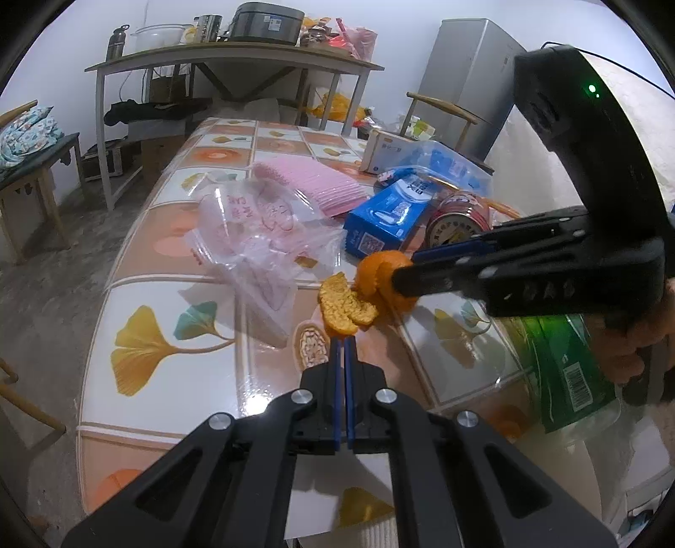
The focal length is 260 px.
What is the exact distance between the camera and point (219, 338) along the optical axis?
12.1cm

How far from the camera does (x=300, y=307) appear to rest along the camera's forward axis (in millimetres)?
157

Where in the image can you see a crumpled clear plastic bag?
(257, 236)

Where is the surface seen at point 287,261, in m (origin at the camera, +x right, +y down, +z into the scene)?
(-0.031, -0.012, 0.152)

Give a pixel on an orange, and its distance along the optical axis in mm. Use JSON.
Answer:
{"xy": [382, 280], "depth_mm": 163}

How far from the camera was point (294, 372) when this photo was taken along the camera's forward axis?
123mm

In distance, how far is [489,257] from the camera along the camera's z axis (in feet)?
0.34

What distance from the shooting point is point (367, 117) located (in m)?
1.79

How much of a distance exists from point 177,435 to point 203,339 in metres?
0.05

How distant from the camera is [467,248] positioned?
0.15 metres

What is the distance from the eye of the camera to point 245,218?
0.436 ft

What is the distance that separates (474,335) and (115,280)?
264 mm

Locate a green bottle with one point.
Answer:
(565,367)

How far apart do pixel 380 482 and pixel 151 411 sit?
0.351 feet

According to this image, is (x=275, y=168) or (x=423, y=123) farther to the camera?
(x=423, y=123)

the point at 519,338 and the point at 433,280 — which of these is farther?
the point at 519,338

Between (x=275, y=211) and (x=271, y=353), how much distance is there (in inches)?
3.72

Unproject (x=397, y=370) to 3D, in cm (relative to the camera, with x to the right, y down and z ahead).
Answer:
(3.4, 5.1, 14.3)

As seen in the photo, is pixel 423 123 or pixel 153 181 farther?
pixel 423 123

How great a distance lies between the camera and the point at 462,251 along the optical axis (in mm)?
150
